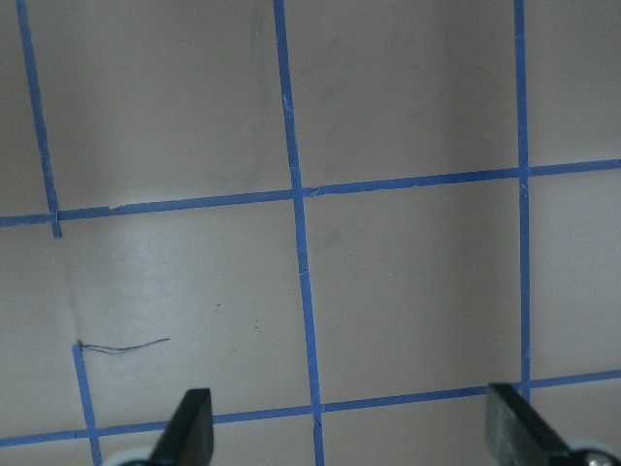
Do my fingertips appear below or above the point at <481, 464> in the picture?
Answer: above
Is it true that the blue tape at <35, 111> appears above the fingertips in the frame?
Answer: yes
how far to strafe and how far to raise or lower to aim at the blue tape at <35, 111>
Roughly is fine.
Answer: left by 29 centimetres and up by 15 centimetres
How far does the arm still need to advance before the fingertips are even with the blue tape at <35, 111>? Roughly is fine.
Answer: 29 centimetres
